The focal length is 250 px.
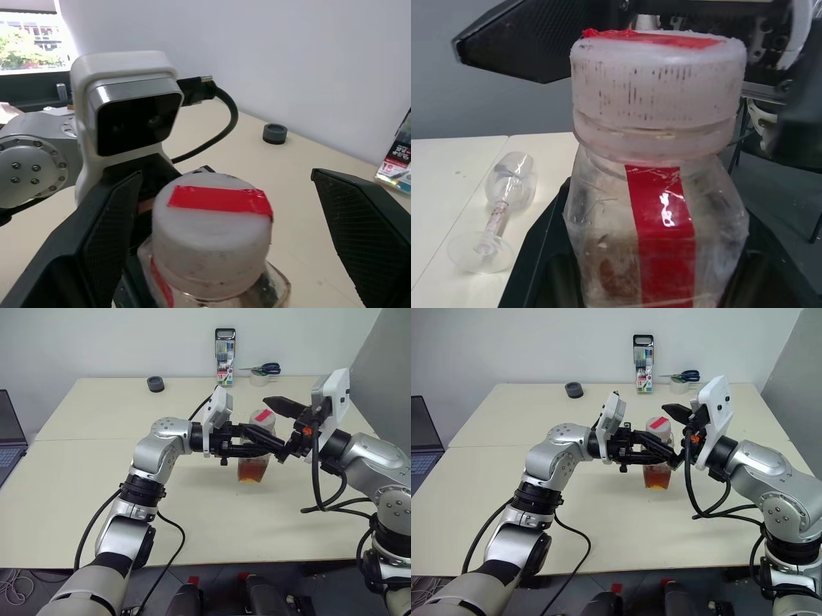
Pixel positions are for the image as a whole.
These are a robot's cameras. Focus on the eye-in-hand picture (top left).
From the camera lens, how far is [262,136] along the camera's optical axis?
69.5 centimetres

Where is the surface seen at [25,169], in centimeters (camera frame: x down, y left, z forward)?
(1.2, 13.8, 19.6)

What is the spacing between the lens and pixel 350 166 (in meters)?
0.61

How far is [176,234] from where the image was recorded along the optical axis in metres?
0.08

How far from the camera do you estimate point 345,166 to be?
0.61 m

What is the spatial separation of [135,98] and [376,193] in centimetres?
9.1

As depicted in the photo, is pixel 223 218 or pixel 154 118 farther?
pixel 154 118

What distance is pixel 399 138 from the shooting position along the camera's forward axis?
517mm

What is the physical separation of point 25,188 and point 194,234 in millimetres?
190

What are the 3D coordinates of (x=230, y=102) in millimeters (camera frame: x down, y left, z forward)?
(-34, -18, 164)

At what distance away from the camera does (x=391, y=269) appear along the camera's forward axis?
0.06m

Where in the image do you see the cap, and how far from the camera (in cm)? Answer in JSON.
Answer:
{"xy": [215, 230], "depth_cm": 7.8}

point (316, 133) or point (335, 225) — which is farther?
point (316, 133)

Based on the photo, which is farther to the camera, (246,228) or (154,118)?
(154,118)

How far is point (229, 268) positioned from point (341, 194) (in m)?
0.04

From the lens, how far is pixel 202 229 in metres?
0.08

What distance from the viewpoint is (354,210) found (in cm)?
7.7

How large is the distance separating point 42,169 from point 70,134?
0.113ft
